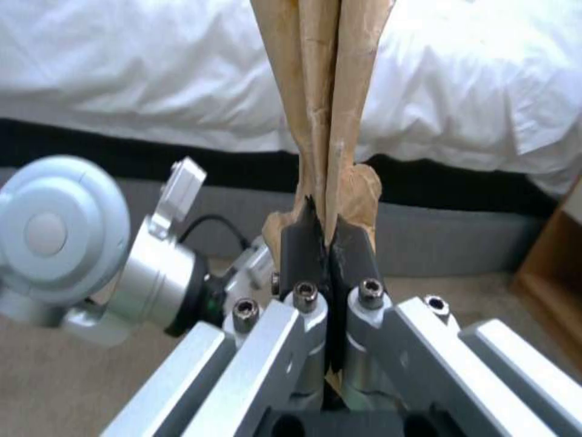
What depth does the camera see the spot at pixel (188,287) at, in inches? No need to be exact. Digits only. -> 11
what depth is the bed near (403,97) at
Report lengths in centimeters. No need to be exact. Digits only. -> 66
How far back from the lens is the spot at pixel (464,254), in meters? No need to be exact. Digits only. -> 0.99
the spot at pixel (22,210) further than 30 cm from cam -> No.
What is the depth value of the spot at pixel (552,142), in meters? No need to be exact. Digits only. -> 0.73
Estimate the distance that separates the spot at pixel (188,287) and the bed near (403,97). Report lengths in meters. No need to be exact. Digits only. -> 0.57
